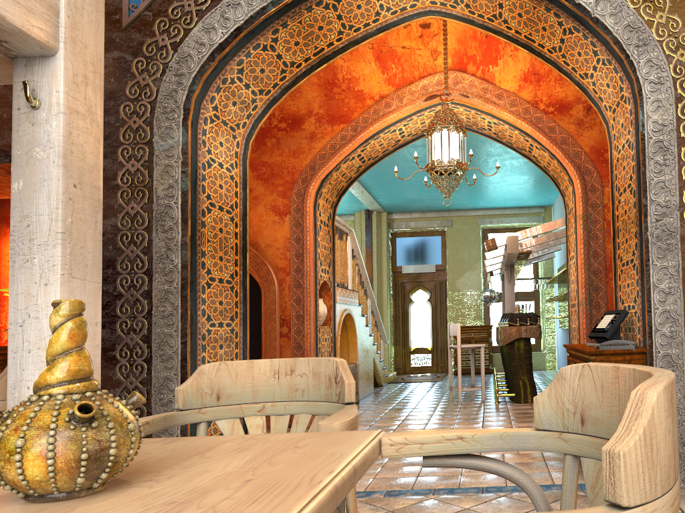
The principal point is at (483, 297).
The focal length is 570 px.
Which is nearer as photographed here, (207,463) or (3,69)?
(207,463)

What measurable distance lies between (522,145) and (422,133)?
1.57 metres

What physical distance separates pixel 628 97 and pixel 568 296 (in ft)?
13.8

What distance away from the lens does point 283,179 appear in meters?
7.75

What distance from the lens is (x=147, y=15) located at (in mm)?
4590

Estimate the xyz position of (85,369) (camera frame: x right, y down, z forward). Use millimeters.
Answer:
(-685, 126, 993)

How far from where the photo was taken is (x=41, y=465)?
891 millimetres

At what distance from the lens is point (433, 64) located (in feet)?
24.8

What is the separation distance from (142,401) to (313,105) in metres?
7.46

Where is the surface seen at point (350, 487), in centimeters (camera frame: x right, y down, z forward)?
(-24, 37, 111)

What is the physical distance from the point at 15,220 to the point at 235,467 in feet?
6.53

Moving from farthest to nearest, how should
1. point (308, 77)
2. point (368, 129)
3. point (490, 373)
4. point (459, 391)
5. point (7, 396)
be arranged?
point (490, 373) → point (459, 391) → point (368, 129) → point (308, 77) → point (7, 396)

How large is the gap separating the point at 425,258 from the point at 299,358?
44.5 feet

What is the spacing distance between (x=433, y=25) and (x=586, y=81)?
2.85 meters

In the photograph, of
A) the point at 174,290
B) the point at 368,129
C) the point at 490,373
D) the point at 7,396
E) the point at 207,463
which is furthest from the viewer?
the point at 490,373

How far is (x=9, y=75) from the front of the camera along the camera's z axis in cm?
254

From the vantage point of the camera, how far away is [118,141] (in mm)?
4540

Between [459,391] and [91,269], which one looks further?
[459,391]

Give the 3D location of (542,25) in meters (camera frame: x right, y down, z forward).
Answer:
(0.51, -2.42, 5.06)

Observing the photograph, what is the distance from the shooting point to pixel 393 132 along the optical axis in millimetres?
8171

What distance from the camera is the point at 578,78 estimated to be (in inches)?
215

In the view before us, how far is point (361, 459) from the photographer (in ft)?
3.99

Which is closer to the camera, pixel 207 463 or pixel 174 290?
pixel 207 463
